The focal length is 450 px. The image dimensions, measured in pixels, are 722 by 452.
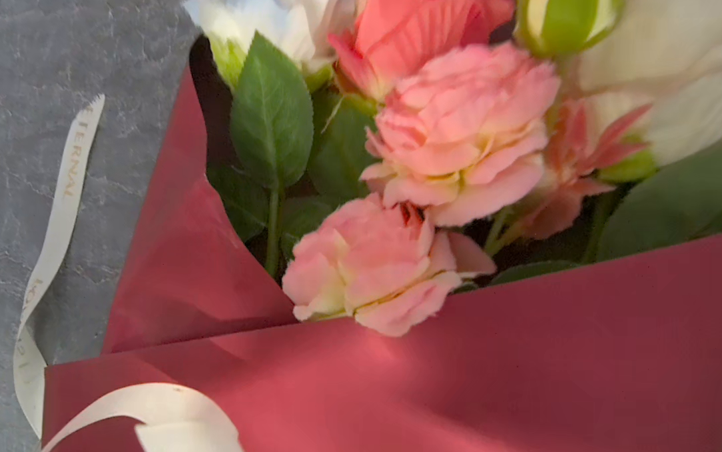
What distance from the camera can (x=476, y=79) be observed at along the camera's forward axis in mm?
150

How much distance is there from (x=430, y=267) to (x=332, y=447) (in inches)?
2.64

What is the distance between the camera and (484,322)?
0.137 metres

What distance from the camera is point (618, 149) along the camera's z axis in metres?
0.148

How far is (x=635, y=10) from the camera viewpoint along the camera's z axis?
15.5 centimetres

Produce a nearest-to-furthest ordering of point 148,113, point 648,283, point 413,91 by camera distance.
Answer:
point 648,283
point 413,91
point 148,113

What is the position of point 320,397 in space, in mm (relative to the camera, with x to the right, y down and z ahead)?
(-15, 56, 152)

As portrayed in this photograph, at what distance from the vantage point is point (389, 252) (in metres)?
0.141

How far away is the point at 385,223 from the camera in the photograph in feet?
0.487

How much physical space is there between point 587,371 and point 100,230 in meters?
0.264

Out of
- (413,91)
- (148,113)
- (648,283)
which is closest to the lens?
(648,283)

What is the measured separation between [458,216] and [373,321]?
40mm

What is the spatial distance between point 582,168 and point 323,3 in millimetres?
108

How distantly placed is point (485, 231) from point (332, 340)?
6.3 cm

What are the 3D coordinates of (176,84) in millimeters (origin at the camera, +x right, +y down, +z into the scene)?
(-114, -81, 268)

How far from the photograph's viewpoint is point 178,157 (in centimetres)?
19.3

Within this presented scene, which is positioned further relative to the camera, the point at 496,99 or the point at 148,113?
the point at 148,113

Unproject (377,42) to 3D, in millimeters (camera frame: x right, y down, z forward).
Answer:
(4, -64, 183)

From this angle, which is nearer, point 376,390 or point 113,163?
point 376,390

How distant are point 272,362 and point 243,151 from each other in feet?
0.314

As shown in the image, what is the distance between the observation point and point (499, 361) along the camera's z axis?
0.453 feet

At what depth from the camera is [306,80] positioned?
0.201 m
